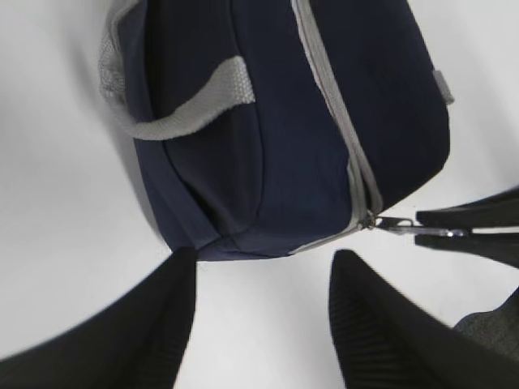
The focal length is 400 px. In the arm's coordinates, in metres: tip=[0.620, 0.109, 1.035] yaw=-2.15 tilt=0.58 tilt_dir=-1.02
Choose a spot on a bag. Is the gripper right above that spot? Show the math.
Bag: at (316, 160)
Going straight down, the gripper lands at: (184, 256)
Offset right in the picture ≈ 0.040 m
Offset up in the picture ≈ 0.052 m
Picture right, in the arm's axes = (cos(yaw), sin(yaw)) = (cos(-2.15), sin(-2.15)) = (-0.547, -0.837)
Picture up, in the arm's axes = (-sin(yaw), cos(yaw)) = (0.837, -0.547)
Move = offset right · picture right + offset up · picture up = 0.040 · (-0.547, -0.837) + 0.052 · (0.837, -0.547) = (0.022, -0.062) m
New position = tip + move = (0.620, 0.109) + (0.022, -0.062) = (0.642, 0.047) m
Distance to move = √(0.022² + (-0.062)²) = 0.066 m
Lined up (within 0.02 m)? 0.066 ≥ 0.02, so no
